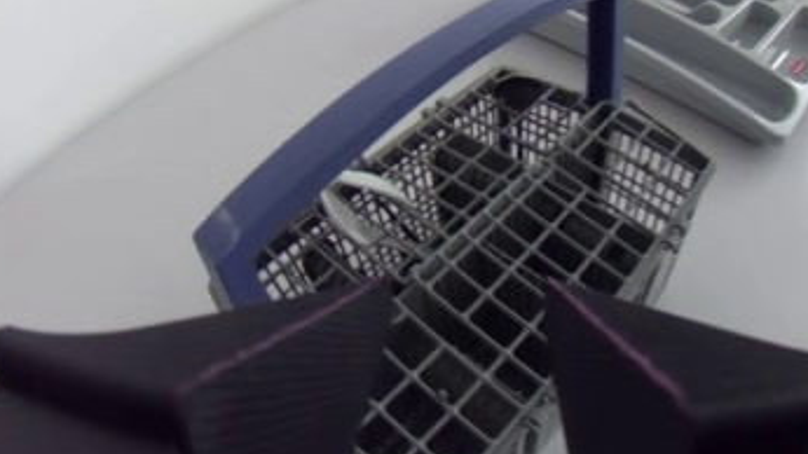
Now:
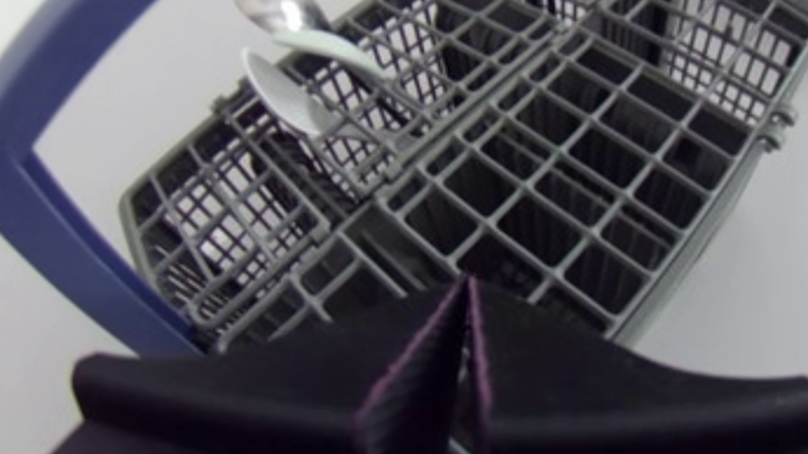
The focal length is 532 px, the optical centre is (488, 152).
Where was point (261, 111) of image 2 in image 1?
[320, 218]
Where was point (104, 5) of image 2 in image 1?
[318, 170]
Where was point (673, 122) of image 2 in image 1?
[604, 231]
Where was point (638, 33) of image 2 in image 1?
[584, 165]
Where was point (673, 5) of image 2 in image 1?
[610, 143]
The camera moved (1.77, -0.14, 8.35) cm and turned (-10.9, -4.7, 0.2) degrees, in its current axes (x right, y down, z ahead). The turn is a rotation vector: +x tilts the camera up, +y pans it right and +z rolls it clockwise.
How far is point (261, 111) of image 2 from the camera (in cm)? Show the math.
Same point in image 1: (320, 218)
Lens distortion: too large to triangulate
Depth ~ 17.0 cm
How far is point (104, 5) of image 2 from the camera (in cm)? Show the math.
Same point in image 1: (318, 170)
Lens distortion: too large to triangulate
Depth ~ 5.6 cm
